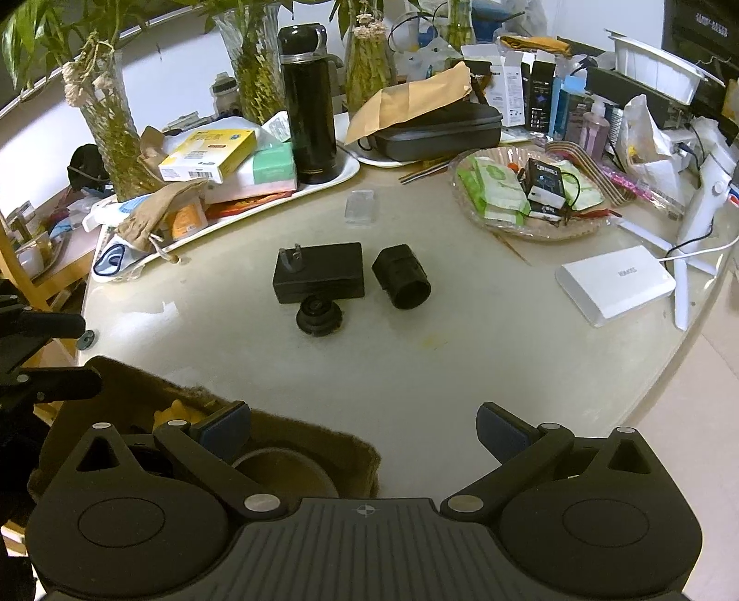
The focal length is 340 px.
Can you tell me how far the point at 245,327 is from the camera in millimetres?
323

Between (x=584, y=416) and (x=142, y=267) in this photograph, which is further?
(x=142, y=267)

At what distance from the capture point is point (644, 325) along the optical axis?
283mm

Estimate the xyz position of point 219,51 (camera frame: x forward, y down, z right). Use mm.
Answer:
(704, -777, -420)

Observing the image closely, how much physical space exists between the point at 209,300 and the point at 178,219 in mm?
127

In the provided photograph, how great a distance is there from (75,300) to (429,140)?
94.5 centimetres

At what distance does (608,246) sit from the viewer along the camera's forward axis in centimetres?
36.0

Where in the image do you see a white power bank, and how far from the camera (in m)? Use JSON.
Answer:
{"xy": [614, 287], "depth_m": 0.291}

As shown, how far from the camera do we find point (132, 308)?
0.35 metres

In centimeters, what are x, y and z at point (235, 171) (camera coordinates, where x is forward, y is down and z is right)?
(41.2, -20.2, -17.4)

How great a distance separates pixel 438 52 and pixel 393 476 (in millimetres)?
770

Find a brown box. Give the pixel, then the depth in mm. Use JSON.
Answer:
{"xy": [287, 430], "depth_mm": 185}

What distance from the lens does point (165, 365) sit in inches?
11.81

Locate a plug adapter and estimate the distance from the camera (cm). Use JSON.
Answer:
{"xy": [319, 272], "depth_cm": 32.1}

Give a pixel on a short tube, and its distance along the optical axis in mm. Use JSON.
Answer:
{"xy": [401, 276], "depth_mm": 297}

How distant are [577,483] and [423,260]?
324 mm

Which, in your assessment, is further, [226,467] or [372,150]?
[372,150]

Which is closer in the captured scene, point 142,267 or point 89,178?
point 142,267

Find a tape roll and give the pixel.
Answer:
(282, 472)

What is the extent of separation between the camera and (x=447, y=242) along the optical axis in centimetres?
38.1

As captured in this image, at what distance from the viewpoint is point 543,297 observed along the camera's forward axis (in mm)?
319

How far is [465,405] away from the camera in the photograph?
0.26 m
